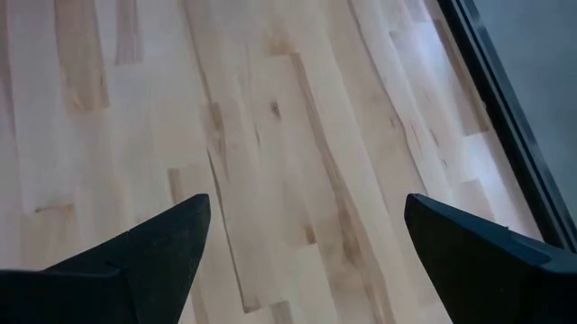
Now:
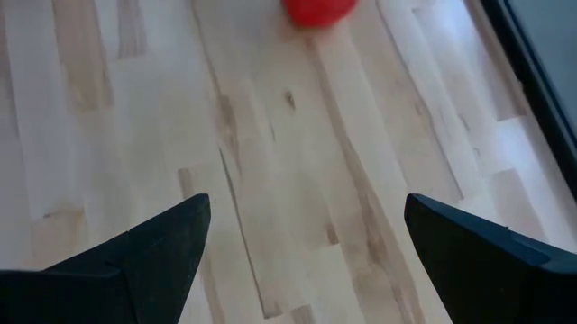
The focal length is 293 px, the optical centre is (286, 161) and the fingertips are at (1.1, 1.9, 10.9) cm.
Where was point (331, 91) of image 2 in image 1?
[314, 103]
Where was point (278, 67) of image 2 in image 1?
[265, 79]
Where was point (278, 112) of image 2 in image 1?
[264, 121]
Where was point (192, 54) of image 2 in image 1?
[186, 63]
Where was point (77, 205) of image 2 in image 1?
[67, 201]
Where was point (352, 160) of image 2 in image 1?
[330, 166]
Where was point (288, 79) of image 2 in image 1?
[275, 90]
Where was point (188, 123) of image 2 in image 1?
[179, 127]
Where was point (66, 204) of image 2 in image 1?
[57, 200]
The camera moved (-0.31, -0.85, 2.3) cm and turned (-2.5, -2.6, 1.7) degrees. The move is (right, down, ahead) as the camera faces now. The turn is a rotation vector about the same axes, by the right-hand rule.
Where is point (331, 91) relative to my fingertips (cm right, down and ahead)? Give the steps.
Match in image 1: (314, 103)
Lens distortion: small
Corrected for the turn = (314, 103) rotated by (2.5, 2.6, -1.7) degrees = (326, 88)
Shift in x = 326 - 331 = -5 px, too small to triangulate
Depth ≈ 32.1 cm
Right of the camera = (x - centre x) × depth / focal length = (331 - 286) × 32.1 / 293 = 4.9 cm
Down from the camera = (y - centre y) × depth / focal length = (91 - 161) × 32.1 / 293 = -7.7 cm
Offset = (right, down, depth) - fingertips = (4.9, -7.7, 32.1) - (1.1, 1.9, 10.9) = (3.8, -9.6, 21.2) cm
Between the fingers? no
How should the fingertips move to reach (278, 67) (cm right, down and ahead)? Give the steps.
Match in image 1: (265, 79)
Lens distortion: small
Corrected for the turn = (265, 79) rotated by (2.5, 2.6, -1.7) degrees = (276, 66)
Shift in x = 276 - 278 = -2 px, too small to triangulate
Depth ≈ 32.0 cm
Right of the camera ≈ -1.0 cm
Down from the camera ≈ -10.4 cm
Offset = (right, down, depth) - fingertips = (-1.0, -10.4, 32.0) - (1.1, 1.9, 10.9) = (-2.1, -12.3, 21.1) cm
Between the fingers? no
